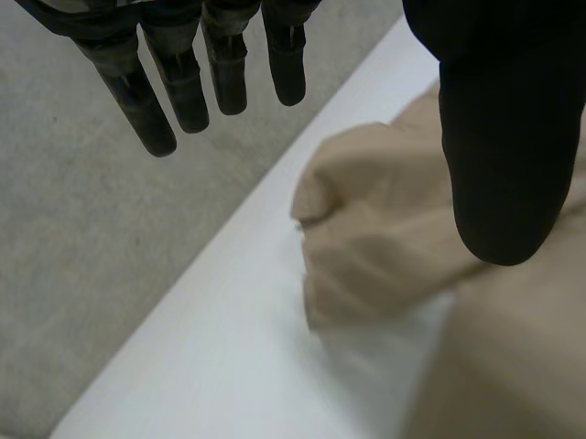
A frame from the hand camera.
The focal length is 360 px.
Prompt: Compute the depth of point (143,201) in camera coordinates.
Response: 62.5cm

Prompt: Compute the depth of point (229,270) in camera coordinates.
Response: 59.2cm

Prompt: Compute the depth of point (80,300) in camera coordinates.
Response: 59.7cm

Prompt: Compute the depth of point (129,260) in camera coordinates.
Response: 62.5cm

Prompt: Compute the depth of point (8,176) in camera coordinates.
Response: 53.7cm

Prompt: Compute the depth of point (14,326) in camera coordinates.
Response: 56.0cm

